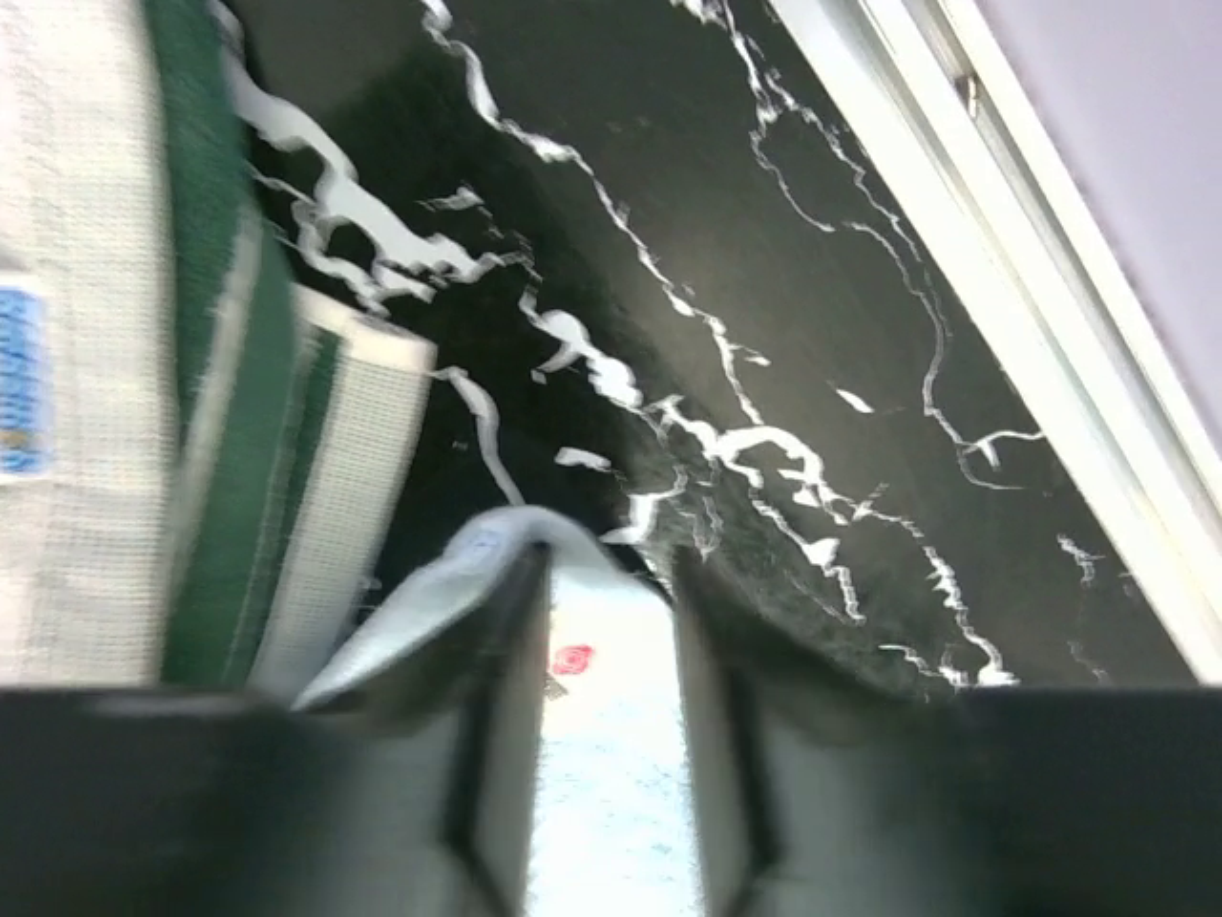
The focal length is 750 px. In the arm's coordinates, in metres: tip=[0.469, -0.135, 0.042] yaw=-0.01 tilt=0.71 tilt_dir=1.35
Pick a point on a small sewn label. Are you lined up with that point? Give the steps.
Small sewn label: pixel (23, 373)
Going straight down, the gripper lands at: (588, 524)
Offset right in the picture ≈ -0.099 m
Offset up in the picture ≈ 0.040 m
Picture right, in the arm's axes = (cos(yaw), sin(yaw)) = (cos(-0.01), sin(-0.01)) = (1.000, -0.010)
Picture up, in the arm's axes = (-sin(yaw), cos(yaw)) = (0.010, 1.000)
Move = offset right * picture right + offset up * picture up = -0.099 * (1.000, -0.010) + 0.040 * (0.010, 1.000) = (-0.099, 0.041) m
New position = tip + move = (0.469, -0.135) + (-0.099, 0.041) = (0.370, -0.094) m
Length of the move = sqrt((-0.099)^2 + 0.041^2) = 0.107 m
Lined up (within 0.02 m)? 0.107 >= 0.02, so no
